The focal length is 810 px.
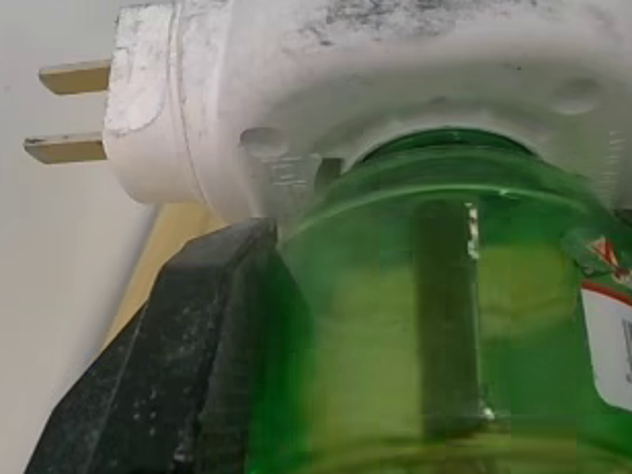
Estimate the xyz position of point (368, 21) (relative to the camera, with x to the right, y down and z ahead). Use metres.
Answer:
(0.005, -0.022, 0.080)

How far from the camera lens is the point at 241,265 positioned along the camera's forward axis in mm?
78

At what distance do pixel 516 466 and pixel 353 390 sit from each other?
15 millimetres

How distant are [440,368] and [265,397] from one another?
0.70 inches

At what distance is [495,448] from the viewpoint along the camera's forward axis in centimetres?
6.4

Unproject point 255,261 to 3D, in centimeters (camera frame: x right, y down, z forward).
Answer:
(-0.6, 0.2, 8.0)

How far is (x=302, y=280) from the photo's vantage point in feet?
0.252

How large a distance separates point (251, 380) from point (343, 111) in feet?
0.094

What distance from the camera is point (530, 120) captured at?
85 mm

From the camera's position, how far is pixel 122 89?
0.107 metres

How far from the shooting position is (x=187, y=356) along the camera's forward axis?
0.225ft

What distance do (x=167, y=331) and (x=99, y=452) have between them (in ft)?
0.041

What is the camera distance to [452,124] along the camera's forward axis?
83 mm

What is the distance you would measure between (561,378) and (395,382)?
0.53 inches

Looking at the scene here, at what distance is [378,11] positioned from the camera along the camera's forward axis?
0.080m

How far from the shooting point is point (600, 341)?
6.8 cm

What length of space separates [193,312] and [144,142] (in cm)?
4.0

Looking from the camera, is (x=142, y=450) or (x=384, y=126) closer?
(x=142, y=450)

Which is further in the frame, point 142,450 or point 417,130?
point 417,130

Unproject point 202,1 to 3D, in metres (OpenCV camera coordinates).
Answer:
(-0.015, -0.031, 0.107)
